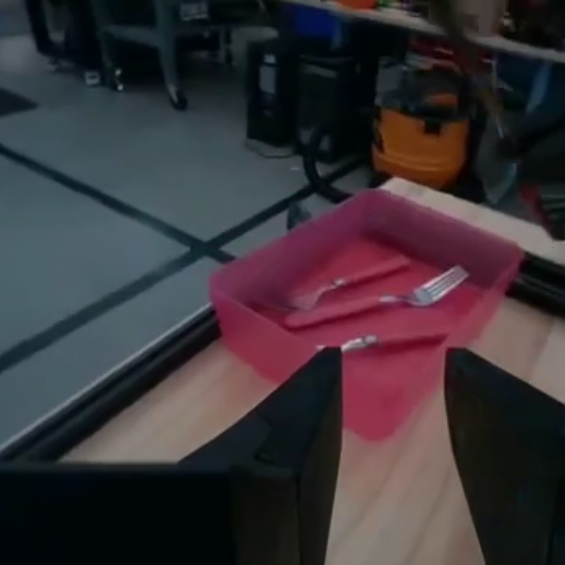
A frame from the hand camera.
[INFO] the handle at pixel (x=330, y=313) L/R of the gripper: Left.
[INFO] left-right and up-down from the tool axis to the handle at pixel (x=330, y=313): Left 3.6 centimeters / down 13.1 centimeters.
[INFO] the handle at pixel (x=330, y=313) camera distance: 47.9 centimeters.
